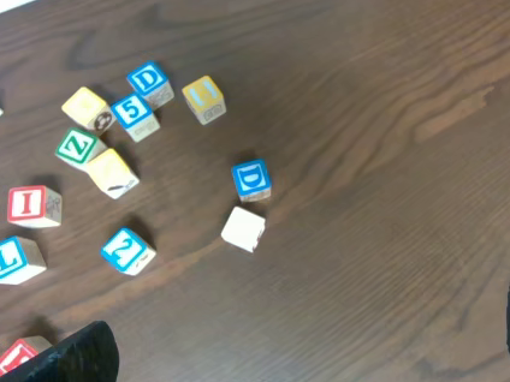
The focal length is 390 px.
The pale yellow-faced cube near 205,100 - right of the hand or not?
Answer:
no
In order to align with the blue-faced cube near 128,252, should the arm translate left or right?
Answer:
That's left.
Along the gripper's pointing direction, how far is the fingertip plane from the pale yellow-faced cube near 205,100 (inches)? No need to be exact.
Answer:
About 13 in along the axis.
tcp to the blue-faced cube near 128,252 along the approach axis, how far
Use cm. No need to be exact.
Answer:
Approximately 22 cm.
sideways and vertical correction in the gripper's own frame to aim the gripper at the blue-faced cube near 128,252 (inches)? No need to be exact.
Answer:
It's 6 in left and 4 in down.
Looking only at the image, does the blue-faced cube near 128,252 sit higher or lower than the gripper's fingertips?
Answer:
The blue-faced cube near 128,252 is higher in the image.
